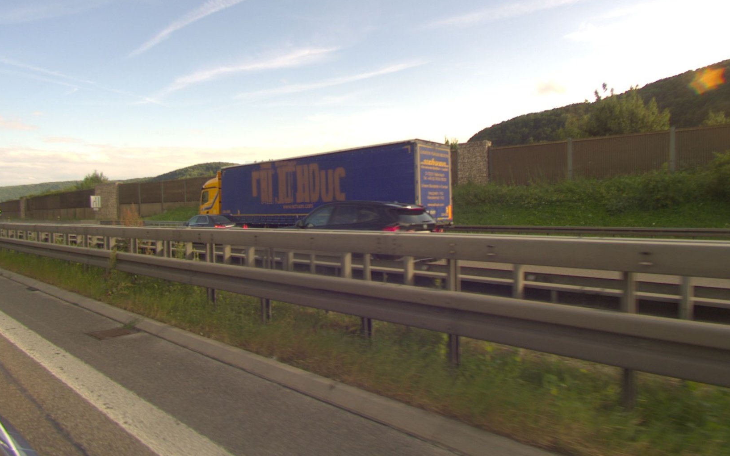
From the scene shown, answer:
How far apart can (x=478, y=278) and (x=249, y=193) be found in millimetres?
20099

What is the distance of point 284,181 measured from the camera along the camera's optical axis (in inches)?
858

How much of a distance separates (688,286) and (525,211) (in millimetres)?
22746

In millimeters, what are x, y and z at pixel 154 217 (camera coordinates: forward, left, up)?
(57632, 27546, 1363)

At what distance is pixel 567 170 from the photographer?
2682 centimetres

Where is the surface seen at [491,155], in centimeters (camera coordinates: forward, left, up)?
(1739, -491, 277)

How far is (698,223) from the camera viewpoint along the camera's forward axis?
19.4 m

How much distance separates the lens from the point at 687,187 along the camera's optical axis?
2019cm

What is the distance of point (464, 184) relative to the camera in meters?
15.7

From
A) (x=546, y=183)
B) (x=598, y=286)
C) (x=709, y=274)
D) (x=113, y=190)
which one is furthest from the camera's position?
(x=113, y=190)

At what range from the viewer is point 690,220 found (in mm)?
19719

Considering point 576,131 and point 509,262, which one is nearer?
point 509,262

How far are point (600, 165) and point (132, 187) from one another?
188 ft

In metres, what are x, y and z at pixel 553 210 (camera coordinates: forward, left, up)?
(24.29, -10.16, 0.92)

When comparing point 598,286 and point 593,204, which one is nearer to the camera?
point 598,286

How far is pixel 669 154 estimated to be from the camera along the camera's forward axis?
2368cm

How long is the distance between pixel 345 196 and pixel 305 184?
2.63m

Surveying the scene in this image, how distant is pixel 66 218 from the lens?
247 ft

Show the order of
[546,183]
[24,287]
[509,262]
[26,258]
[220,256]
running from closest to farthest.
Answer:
[509,262] → [220,256] → [24,287] → [26,258] → [546,183]

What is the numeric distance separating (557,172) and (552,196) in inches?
108

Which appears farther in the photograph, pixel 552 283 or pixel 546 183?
pixel 546 183

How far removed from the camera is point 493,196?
17413 millimetres

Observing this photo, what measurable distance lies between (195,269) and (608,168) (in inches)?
914
